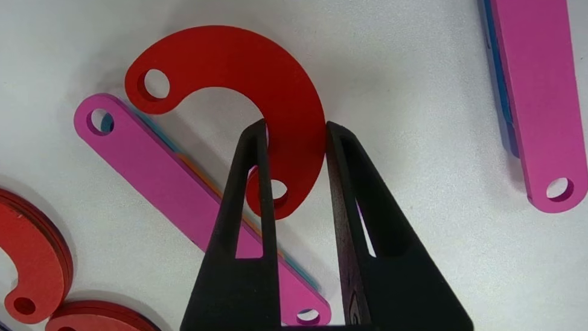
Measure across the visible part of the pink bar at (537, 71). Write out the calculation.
Physical span ≈ 2.1 cm
Edges: (505, 76), (573, 67)
Span in the image = √((573 − 505)² + (76 − 67)²) = 69 px
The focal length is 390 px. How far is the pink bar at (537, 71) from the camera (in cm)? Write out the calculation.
Depth = focal length × physical span ÷ span in the image = 390 × 2.1 ÷ 69 = 11.9 cm
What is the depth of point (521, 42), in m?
0.121
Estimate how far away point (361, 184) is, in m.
0.104
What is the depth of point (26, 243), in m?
0.157
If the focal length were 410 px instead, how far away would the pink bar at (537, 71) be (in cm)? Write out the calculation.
Depth = focal length × physical span ÷ span in the image = 410 × 2.1 ÷ 69 = 12.5 cm
